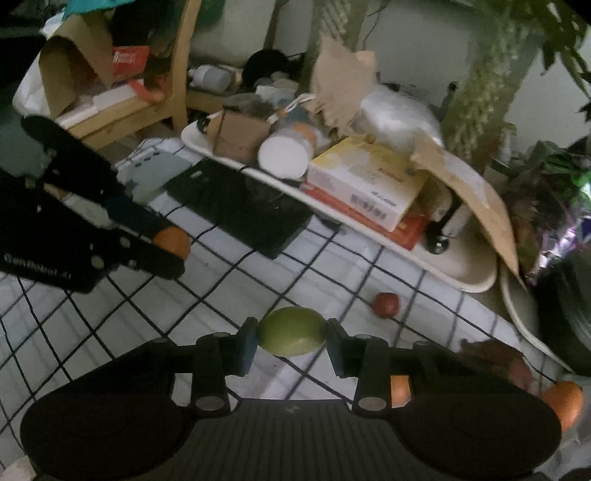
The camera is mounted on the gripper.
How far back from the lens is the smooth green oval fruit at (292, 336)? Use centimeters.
13.8cm

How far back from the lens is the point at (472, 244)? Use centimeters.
26.9cm

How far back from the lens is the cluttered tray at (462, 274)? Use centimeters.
24.1cm

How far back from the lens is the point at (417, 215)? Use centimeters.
28.2cm

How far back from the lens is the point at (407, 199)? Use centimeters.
25.6cm

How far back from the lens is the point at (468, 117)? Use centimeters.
26.0cm

